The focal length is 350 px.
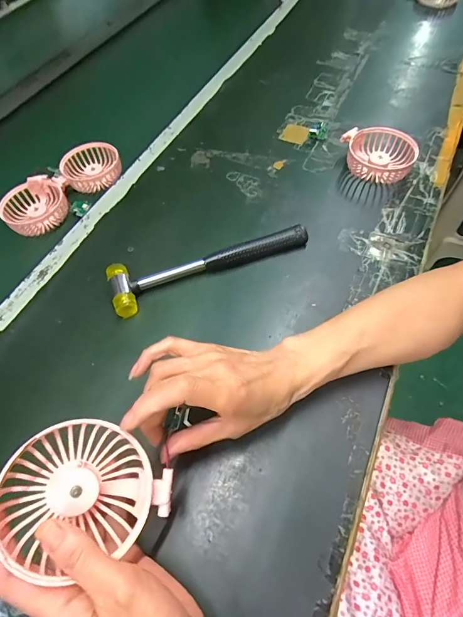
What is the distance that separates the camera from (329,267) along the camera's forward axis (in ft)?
1.378

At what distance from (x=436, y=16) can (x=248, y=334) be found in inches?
34.68

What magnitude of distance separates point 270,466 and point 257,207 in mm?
319

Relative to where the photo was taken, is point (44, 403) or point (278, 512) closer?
point (278, 512)

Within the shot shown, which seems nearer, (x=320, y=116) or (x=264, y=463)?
(x=264, y=463)

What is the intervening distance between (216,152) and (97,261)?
0.252 metres

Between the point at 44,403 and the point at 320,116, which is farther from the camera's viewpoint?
the point at 320,116

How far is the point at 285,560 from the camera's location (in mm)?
278

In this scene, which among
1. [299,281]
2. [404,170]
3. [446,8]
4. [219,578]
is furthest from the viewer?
[446,8]

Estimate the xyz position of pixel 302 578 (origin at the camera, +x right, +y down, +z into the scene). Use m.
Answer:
(0.054, 0.206, 0.270)

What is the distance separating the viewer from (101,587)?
19.4 centimetres

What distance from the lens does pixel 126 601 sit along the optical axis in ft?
0.626

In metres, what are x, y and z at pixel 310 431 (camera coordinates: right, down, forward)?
(0.073, 0.113, 0.326)

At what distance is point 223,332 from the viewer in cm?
39.1

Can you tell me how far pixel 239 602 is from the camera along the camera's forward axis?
0.264m

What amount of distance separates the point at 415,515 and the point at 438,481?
4.2cm

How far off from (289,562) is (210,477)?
0.287ft

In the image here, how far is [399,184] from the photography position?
0.486 meters

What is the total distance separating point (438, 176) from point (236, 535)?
509 mm

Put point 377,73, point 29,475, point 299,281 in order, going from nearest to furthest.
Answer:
point 29,475, point 299,281, point 377,73

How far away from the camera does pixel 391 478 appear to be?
0.374 m

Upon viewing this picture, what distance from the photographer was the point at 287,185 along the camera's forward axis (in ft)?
1.609

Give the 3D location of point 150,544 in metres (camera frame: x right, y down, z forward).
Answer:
(-0.063, 0.184, 0.276)
